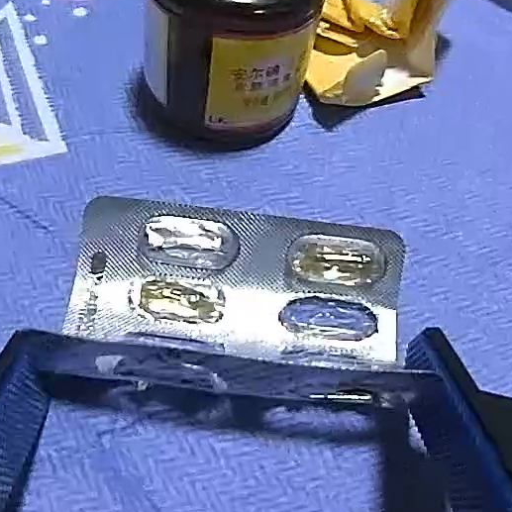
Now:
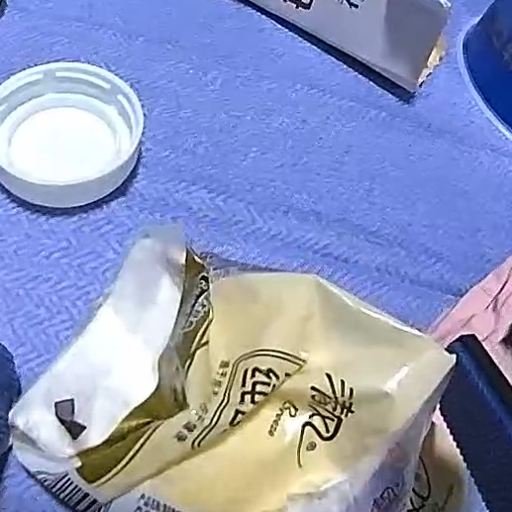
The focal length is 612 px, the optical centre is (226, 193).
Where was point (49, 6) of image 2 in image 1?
out of view
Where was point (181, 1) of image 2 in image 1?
out of view
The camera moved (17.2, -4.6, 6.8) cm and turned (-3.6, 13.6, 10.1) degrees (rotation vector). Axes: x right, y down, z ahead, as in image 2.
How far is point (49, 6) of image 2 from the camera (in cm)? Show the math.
Same point in image 1: out of view, so can't triangulate
Estimated depth: about 18.5 cm
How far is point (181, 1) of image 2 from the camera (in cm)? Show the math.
Same point in image 1: out of view, so can't triangulate
Estimated depth: about 19.7 cm
